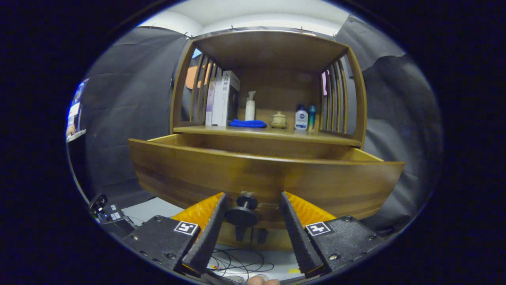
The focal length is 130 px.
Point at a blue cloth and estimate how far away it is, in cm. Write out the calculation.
Position in the image: (246, 124)
Opposite edges: (230, 122), (266, 124)
Apparent size = sqrt((266 - 230)**2 + (124 - 122)**2) = 36 px
True size ~ 14.2 cm
Depth = focal length * true size / apparent size = 130 * 14.2 / 36 = 51.3 cm
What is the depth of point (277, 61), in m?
0.46
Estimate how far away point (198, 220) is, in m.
0.08
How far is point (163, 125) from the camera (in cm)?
96.6
